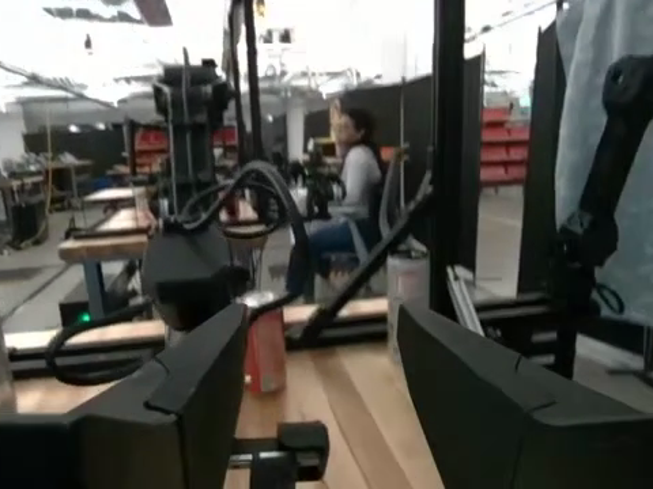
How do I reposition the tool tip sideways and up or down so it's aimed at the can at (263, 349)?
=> Left by 4.1 cm; down by 24.8 cm
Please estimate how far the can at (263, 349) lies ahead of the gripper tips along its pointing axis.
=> 37.3 cm
